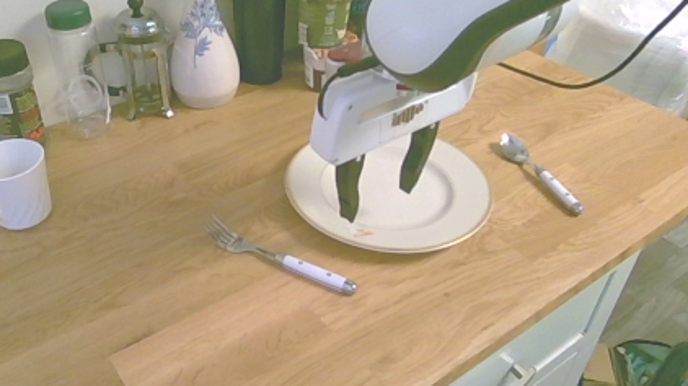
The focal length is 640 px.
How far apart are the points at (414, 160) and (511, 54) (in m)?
0.253
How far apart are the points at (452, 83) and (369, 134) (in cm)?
17.3
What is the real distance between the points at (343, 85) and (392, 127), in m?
0.083
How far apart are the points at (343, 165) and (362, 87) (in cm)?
10.1
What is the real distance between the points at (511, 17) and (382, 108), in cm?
22.5
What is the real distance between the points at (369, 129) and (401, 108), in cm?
4.2
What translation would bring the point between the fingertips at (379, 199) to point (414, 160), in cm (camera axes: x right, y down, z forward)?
3.8, -4.4, -1.0
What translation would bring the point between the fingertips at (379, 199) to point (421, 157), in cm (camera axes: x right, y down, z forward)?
4.3, -4.7, -1.6
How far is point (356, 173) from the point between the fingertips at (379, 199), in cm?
8.6
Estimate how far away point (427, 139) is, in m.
0.690
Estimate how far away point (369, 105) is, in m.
0.590
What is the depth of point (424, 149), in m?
0.697
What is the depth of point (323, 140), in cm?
59.5
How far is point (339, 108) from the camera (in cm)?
57.1
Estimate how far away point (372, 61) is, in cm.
58.4
